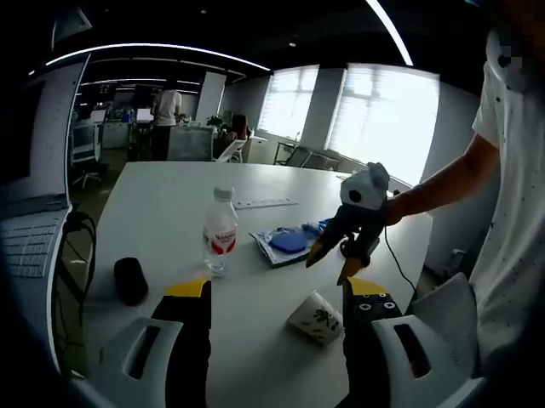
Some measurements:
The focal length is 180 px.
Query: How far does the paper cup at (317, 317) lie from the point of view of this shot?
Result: approx. 22 cm
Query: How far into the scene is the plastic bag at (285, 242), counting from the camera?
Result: approx. 46 cm
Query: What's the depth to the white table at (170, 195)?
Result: approx. 55 cm
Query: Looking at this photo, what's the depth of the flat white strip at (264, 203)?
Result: approx. 68 cm
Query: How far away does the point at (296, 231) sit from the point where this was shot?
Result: approx. 53 cm
